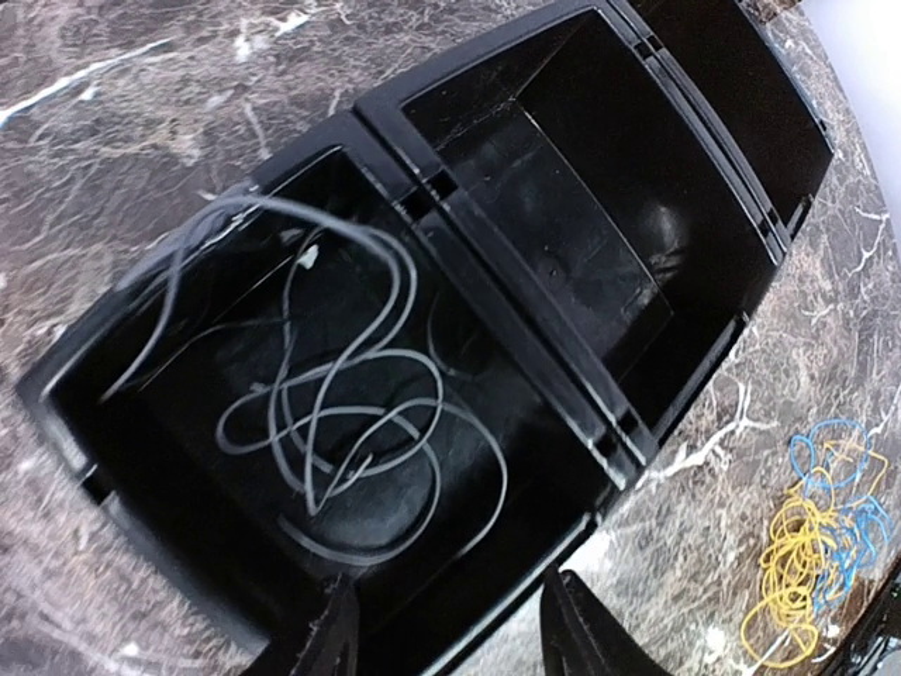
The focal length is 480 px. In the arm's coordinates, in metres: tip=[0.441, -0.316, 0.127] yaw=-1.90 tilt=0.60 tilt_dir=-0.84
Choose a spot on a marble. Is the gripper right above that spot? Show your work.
Marble: at (179, 92)
Going straight down, the gripper lands at: (368, 496)
Gap right in the image: about -0.091 m
Gap up in the image: about 0.175 m
Image right, in the arm's axes = (cos(yaw), sin(yaw)) = (cos(-1.90), sin(-1.90)) = (-0.323, -0.946)
Image up, in the arm's axes = (-sin(yaw), cos(yaw)) = (0.946, -0.323)
Move = gap right * image right + gap up * image up = -0.091 * (-0.323, -0.946) + 0.175 * (0.946, -0.323) = (0.195, 0.030) m
New position = tip + move = (0.441, -0.316) + (0.195, 0.030) = (0.636, -0.286) m
Length of the move = sqrt(0.195^2 + 0.030^2) = 0.197 m
Lined up (within 0.02 m)? 0.197 >= 0.02, so no
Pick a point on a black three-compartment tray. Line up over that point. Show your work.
Black three-compartment tray: at (596, 176)
Going straight down, the gripper lands at: (368, 496)
Gap right in the image: about 0.110 m
Gap up in the image: about 0.145 m
Image right, in the arm's axes = (cos(yaw), sin(yaw)) = (cos(-1.90), sin(-1.90)) = (-0.323, -0.946)
Image up, in the arm's axes = (-sin(yaw), cos(yaw)) = (0.946, -0.323)
Move = gap right * image right + gap up * image up = 0.110 * (-0.323, -0.946) + 0.145 * (0.946, -0.323) = (0.102, -0.151) m
New position = tip + move = (0.441, -0.316) + (0.102, -0.151) = (0.543, -0.467) m
Length of the move = sqrt(0.102^2 + (-0.151)^2) = 0.182 m
Lined up already (within 0.02 m)? 0.182 >= 0.02, so no
